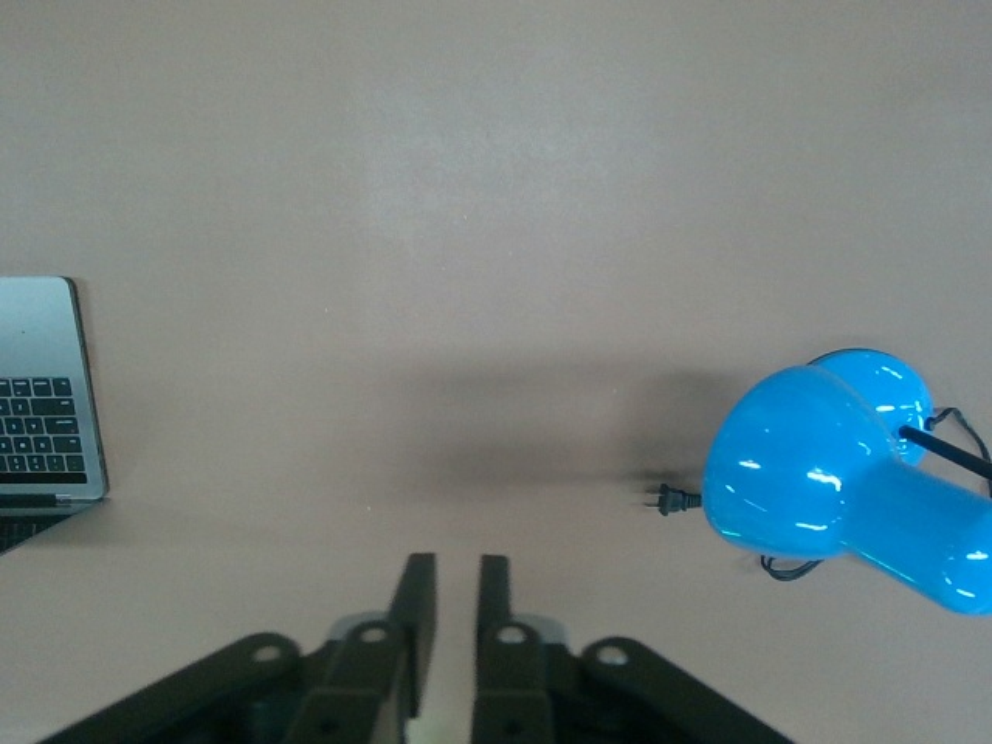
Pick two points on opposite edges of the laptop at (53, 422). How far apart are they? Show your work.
True span ≈ 21.9 cm
Edges: (53, 276), (53, 523)
Apparent span = 523 - 276 = 247 px
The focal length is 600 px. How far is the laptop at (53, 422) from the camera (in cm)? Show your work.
Depth = focal length * true span / apparent span = 600 * 21.9 / 247 = 53.2 cm
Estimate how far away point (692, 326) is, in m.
0.530
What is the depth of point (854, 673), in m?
0.596
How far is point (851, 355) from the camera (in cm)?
52.4
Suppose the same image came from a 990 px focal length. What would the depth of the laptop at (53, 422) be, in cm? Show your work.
Depth = focal length * true span / apparent span = 990 * 21.9 / 247 = 87.8 cm
